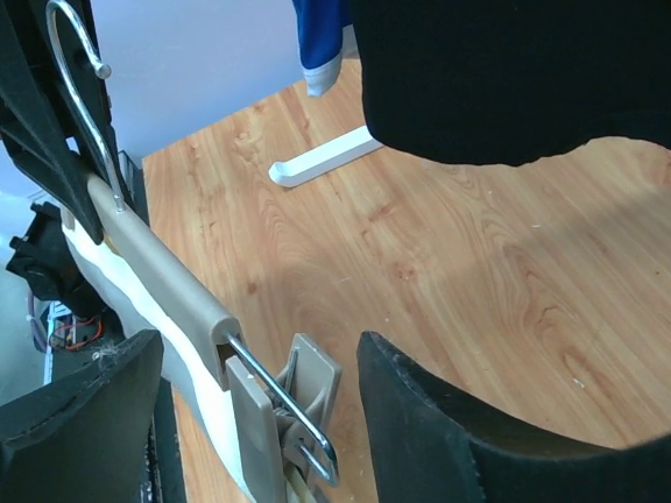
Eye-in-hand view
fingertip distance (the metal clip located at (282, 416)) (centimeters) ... 2.3
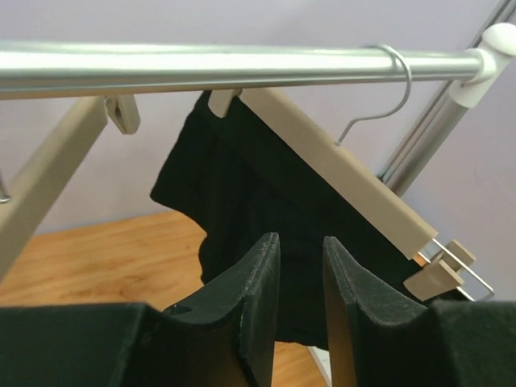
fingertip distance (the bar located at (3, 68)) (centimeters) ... 11.8
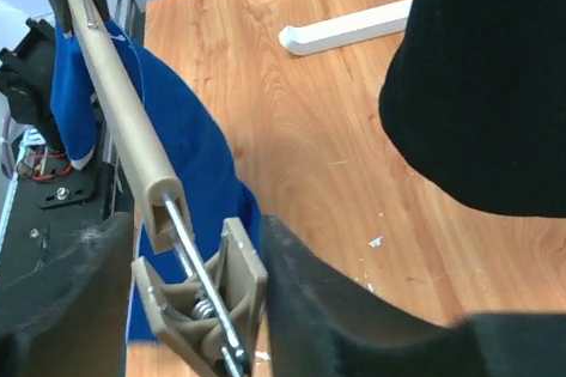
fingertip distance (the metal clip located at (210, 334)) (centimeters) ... 3.7
